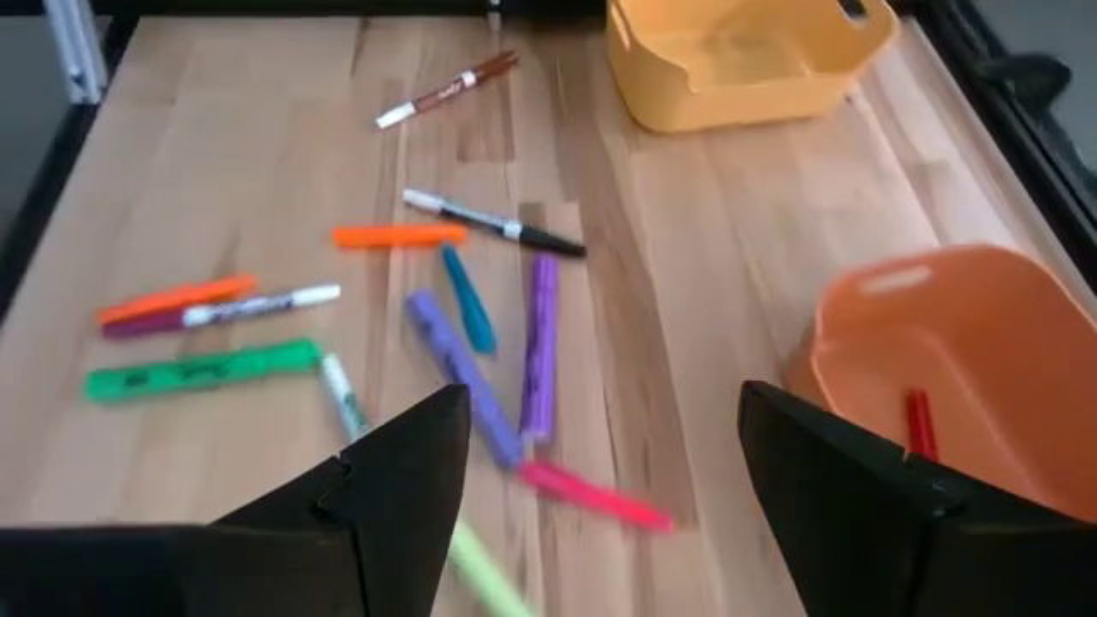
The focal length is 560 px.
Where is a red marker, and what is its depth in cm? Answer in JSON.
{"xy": [542, 473], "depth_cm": 29.9}
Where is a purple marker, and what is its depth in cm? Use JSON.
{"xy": [443, 341], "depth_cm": 32.8}
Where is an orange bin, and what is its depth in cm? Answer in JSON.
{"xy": [953, 323], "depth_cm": 34.5}
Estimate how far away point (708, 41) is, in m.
0.505
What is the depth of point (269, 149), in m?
0.413
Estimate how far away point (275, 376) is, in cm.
32.5
